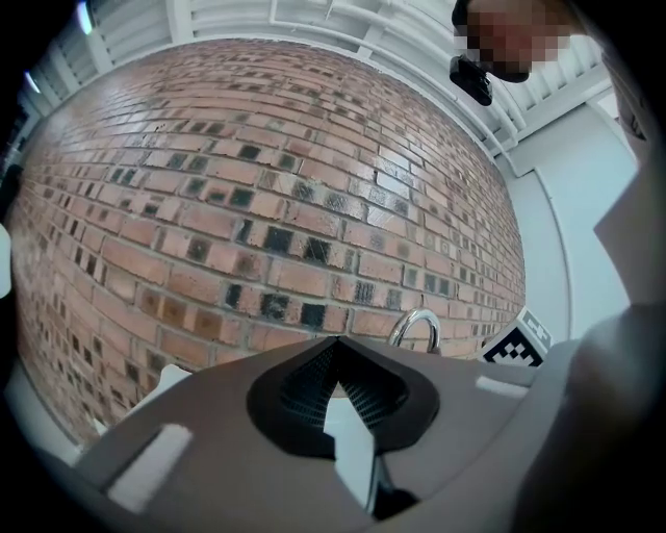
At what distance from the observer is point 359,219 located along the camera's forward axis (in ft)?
1.146

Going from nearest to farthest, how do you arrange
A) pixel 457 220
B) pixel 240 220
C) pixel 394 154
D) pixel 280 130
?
1. pixel 240 220
2. pixel 280 130
3. pixel 394 154
4. pixel 457 220

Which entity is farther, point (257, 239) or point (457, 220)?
point (457, 220)

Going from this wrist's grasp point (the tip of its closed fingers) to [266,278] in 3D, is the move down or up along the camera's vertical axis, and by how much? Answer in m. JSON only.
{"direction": "up", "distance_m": 0.028}

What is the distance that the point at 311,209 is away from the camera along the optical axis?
0.318 meters

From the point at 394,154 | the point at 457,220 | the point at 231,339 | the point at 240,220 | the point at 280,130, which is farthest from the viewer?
the point at 457,220

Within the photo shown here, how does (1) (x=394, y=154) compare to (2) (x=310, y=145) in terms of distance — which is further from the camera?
(1) (x=394, y=154)

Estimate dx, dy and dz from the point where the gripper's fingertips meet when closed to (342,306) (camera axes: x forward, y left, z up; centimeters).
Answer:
(19.9, -1.0, -3.2)

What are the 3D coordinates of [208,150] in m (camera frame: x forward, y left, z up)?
(0.262, 0.295, 0.269)

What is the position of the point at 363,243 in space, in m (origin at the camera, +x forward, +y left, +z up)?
(0.344, -0.066, 0.047)

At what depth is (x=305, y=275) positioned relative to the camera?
29.5 centimetres

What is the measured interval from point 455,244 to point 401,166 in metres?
0.316

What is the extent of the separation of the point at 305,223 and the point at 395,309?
28.0 cm

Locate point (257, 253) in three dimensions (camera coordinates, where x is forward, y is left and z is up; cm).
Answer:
(27.4, 14.1, 2.0)

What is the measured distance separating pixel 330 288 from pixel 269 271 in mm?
122

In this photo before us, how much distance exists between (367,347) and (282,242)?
0.830ft

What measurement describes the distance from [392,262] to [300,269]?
21.5 cm

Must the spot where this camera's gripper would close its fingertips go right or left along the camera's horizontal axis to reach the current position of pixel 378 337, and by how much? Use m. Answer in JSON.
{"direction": "right", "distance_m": 0.090}

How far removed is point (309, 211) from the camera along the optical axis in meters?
0.316

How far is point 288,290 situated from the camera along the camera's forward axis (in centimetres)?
28.2

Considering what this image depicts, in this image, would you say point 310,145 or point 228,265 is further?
point 310,145

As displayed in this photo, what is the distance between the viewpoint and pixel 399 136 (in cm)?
45.8

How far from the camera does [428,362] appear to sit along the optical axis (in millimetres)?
67

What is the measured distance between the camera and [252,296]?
0.855 feet

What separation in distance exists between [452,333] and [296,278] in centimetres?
49.4

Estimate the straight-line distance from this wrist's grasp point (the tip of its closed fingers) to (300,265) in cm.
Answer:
20.5

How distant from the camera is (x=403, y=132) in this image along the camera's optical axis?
47.4 centimetres
